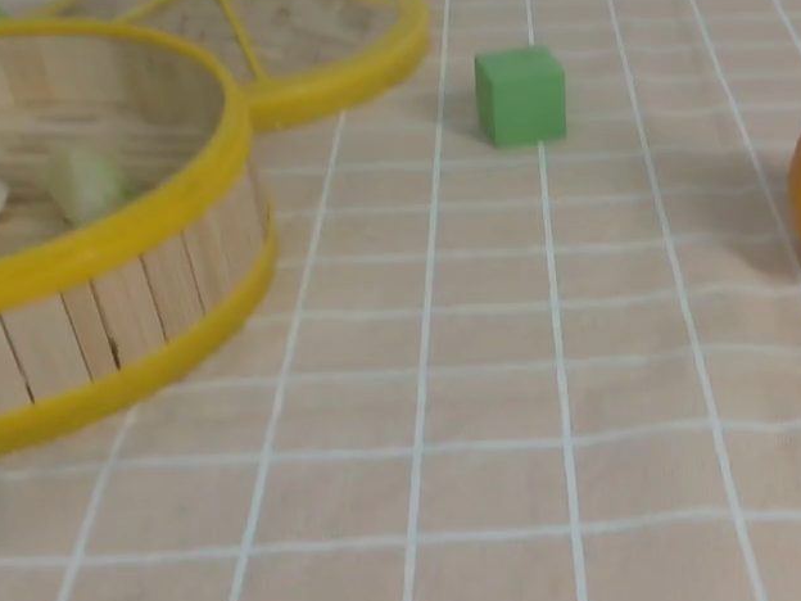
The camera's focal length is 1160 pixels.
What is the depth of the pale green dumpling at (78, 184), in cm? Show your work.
Real span ~ 2.6 cm
Opposite edges: (54, 199), (117, 161)
Span in the image = sqrt((117 - 54)**2 + (199 - 161)**2) = 74 px
Depth = focal length * real span / span in the image = 1160 * 2.6 / 74 = 40.8 cm
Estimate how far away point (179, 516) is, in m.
0.35
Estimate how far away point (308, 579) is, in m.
0.33
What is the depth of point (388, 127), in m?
0.56
